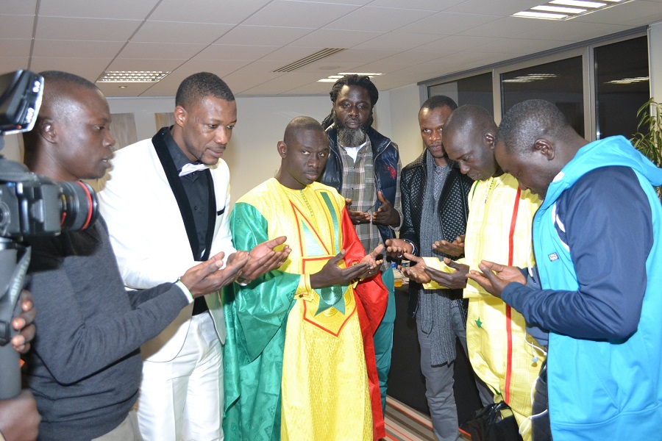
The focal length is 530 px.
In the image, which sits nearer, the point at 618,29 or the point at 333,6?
the point at 333,6

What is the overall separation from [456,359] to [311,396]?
129 cm

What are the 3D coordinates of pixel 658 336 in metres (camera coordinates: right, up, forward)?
(0.92, -0.33, 1.48)

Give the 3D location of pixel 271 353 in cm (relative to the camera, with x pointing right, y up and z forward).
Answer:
(-27, -59, 237)

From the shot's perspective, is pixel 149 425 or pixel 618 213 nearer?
pixel 618 213

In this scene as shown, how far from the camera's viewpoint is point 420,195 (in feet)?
9.54

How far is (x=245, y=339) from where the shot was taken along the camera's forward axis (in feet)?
7.74

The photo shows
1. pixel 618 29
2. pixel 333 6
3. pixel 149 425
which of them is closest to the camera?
pixel 149 425

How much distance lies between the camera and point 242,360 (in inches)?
94.2

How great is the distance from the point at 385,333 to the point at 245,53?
4064 millimetres

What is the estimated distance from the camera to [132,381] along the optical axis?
145 centimetres

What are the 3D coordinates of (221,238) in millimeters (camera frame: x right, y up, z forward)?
(-459, -75, 2205)

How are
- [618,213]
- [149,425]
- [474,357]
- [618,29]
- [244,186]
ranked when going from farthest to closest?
[244,186]
[618,29]
[474,357]
[149,425]
[618,213]

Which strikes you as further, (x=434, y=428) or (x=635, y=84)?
(x=635, y=84)

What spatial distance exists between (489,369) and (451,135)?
101 cm

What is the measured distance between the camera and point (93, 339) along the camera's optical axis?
1271 millimetres

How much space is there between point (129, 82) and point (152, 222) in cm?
616

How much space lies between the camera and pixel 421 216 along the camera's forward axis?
288 centimetres

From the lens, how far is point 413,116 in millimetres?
9680

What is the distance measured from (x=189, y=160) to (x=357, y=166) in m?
1.31

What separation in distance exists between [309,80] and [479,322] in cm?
655

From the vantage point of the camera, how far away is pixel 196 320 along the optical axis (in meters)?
1.99

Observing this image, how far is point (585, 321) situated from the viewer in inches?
54.6
